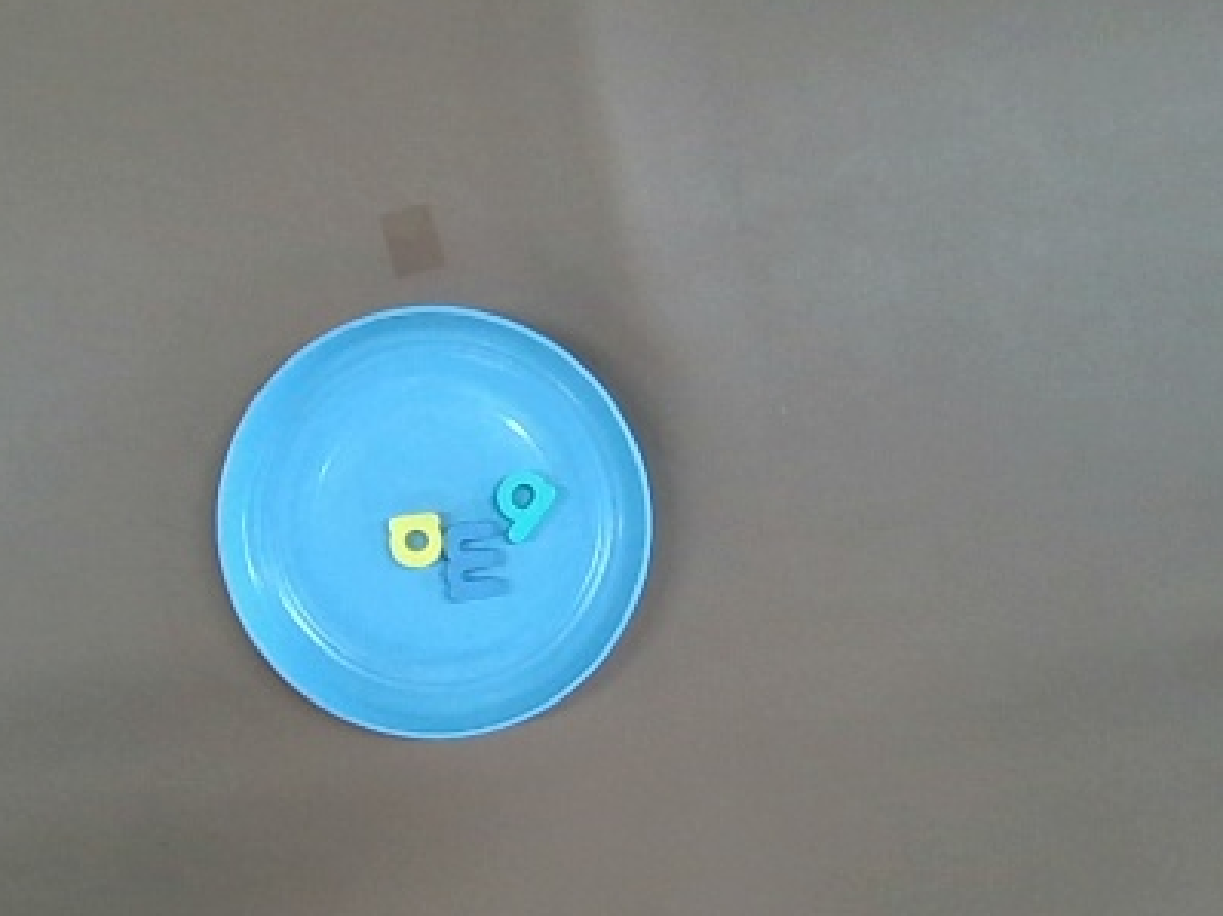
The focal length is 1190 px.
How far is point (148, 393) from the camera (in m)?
0.561
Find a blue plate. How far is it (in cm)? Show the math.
Position in the image: (409, 408)
Edges: (219, 522), (651, 522)
Size in pixels = 651 - 219 = 432 px
Actual size: about 19.7 cm
Depth = focal length * actual size / size in pixels = 1190 * 19.7 / 432 = 54.3 cm
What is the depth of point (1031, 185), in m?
0.545
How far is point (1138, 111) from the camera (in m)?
0.541
